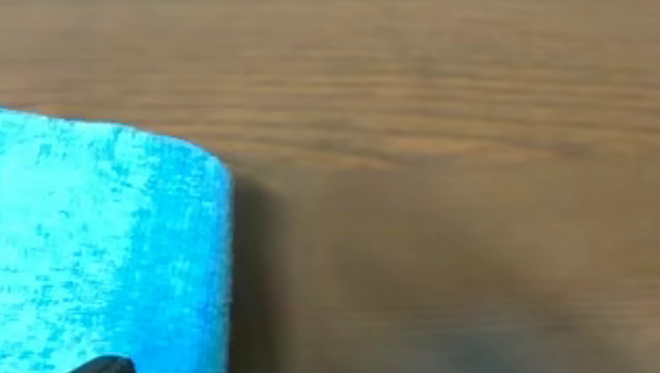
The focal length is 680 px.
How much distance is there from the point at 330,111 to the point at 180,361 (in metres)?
0.195

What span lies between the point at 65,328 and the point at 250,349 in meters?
0.093

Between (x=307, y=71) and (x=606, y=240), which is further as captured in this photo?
(x=307, y=71)

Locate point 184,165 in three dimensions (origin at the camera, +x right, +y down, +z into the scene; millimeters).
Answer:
(-49, -8, 247)

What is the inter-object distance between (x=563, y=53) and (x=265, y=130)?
18.6 cm

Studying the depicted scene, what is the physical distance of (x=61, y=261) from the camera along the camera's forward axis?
0.227 metres

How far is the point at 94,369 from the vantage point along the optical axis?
9.5cm

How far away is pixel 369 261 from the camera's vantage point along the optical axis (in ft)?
1.040

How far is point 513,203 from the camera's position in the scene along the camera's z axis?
0.331 m

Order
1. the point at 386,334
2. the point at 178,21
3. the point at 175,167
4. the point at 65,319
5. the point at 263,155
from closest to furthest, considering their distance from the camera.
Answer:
the point at 65,319 → the point at 175,167 → the point at 386,334 → the point at 263,155 → the point at 178,21

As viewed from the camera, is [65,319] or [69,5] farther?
[69,5]

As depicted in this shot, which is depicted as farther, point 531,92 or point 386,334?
point 531,92

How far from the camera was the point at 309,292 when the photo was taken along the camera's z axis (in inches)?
12.18

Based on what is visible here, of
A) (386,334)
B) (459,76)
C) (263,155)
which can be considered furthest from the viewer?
(459,76)

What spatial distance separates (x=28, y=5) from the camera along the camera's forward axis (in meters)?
0.450

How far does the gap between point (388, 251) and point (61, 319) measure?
0.482ft

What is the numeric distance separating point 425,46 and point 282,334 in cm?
20.0

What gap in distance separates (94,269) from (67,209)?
0.075 feet

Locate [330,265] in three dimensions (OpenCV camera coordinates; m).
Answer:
(0.001, 0.036, 0.317)

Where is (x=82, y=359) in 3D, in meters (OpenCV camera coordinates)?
(-0.070, 0.050, 0.213)

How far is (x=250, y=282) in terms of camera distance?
315mm

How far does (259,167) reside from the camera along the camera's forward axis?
355 millimetres

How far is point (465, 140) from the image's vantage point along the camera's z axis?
358 mm
